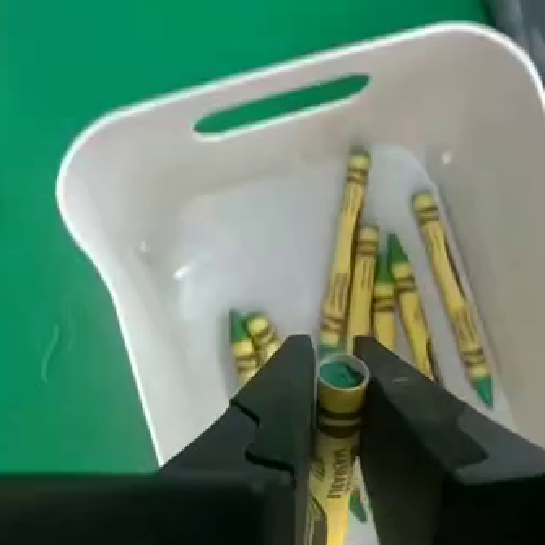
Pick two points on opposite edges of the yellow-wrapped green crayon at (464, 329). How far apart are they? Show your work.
Physical size: about 9.0 cm
Endpoints: (421, 192), (488, 404)
Apparent size = sqrt((488 - 421)^2 + (404 - 192)^2) = 222 px
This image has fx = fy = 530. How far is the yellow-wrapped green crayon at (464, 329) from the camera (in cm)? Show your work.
Distance = focal length * physical size / apparent size = 530 * 9.0 / 222 = 21.5 cm
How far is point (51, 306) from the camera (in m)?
0.21
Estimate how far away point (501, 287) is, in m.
0.20
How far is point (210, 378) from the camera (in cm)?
21.2
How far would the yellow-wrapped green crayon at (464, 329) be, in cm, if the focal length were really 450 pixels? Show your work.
Distance = focal length * physical size / apparent size = 450 * 9.0 / 222 = 18.2 cm
